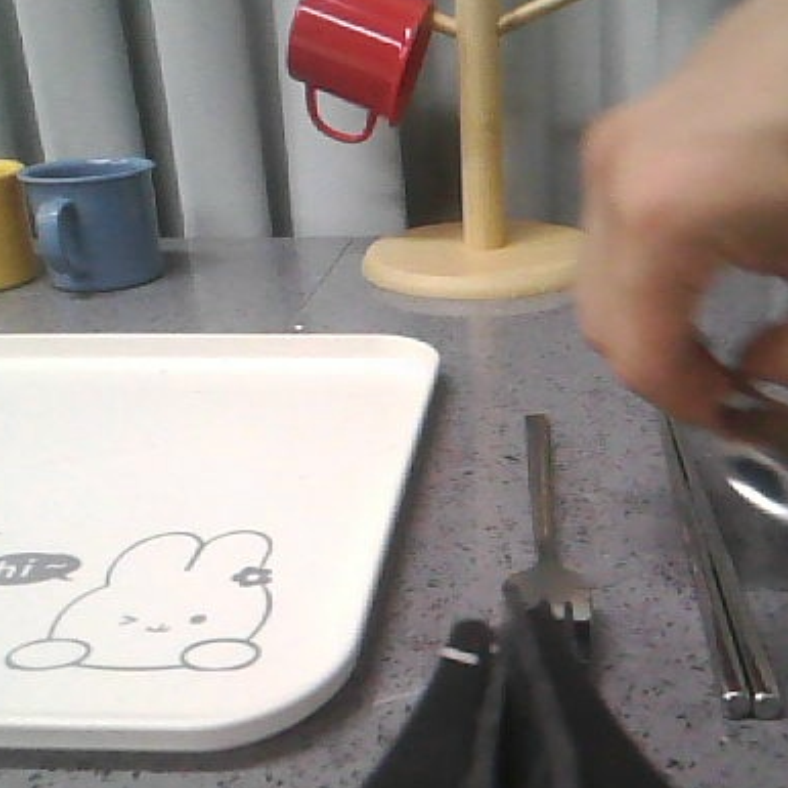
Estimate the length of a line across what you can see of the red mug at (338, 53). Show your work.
Physical span ≈ 7.3 cm
Edge pixels: (289, 37), (415, 79)
Span in the image = √((415 − 289)² + (79 − 37)²) = 133 px
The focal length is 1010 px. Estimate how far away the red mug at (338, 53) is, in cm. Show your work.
Distance = focal length × physical span / span in the image = 1010 × 7.3 / 133 = 55.4 cm
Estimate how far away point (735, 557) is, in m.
0.31
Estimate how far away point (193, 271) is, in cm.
63.3
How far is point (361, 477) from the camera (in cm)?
36.2
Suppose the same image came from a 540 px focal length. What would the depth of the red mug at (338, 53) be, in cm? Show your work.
Distance = focal length × physical span / span in the image = 540 × 7.3 / 133 = 29.6 cm
